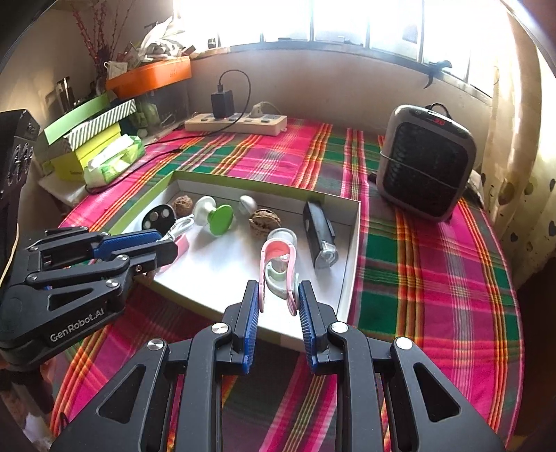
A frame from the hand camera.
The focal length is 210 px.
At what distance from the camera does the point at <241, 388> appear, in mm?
About 122 millimeters
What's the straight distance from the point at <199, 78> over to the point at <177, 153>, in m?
About 0.341 meters
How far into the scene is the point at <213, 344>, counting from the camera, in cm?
About 6.8 centimeters
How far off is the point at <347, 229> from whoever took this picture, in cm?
About 22.1 centimeters
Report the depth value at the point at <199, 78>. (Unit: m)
About 0.498 meters
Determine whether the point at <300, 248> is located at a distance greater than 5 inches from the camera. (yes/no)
Yes
